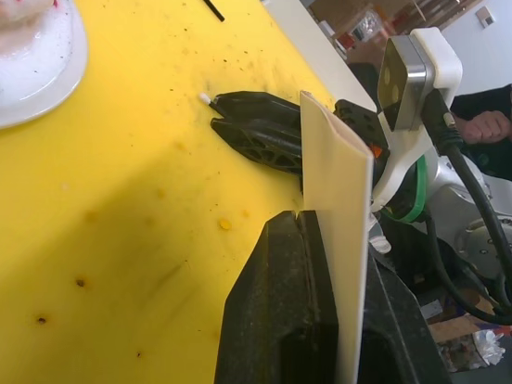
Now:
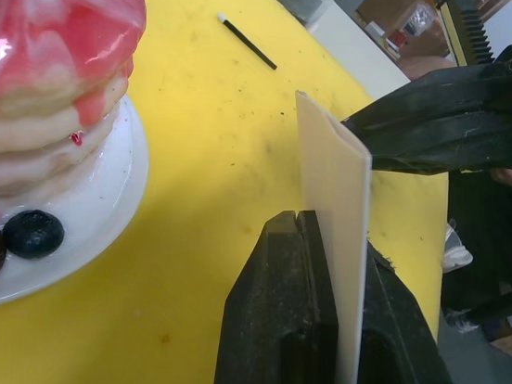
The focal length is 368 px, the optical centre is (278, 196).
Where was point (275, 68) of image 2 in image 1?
[222, 20]
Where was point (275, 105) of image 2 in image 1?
[219, 52]
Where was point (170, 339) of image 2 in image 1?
[94, 213]
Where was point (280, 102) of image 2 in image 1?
[224, 51]
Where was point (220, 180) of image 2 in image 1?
[158, 98]
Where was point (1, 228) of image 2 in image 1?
out of view
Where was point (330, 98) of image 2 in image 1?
[273, 61]
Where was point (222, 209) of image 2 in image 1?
[157, 122]
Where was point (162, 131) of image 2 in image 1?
[104, 42]
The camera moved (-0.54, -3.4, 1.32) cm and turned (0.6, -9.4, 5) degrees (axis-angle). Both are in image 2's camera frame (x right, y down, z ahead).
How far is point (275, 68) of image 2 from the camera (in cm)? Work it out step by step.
Same point in image 1: (222, 20)
Lens distortion: small
Without the rotation = (222, 20) rotated by (-0.6, 9.4, -5) degrees = (268, 30)
Shift in y = 30 − 68 = -38 px
Pixels from centre = 30 − 196 = -166 px
Depth = (focal length × move down − pixels from centre × move ahead) ÷ shift = (368 × (-3.4) − (-166) × 1.32) ÷ (-38) = (-1251.2 − (-219.12)) ÷ (-38) = -1032.08 ÷ (-38) = 27.2 cm
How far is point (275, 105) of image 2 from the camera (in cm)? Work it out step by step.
Same point in image 1: (219, 52)
Lens distortion: small
Without the rotation = (219, 52) rotated by (-0.6, 9.4, -5) degrees = (268, 62)
Shift in y = 62 − 105 = -43 px
Pixels from centre = 62 − 196 = -134 px
Depth = (focal length × move down − pixels from centre × move ahead) ÷ shift = (368 × (-3.4) − (-134) × 1.32) ÷ (-43) = (-1251.2 − (-176.88)) ÷ (-43) = -1074.32 ÷ (-43) = 25.0 cm
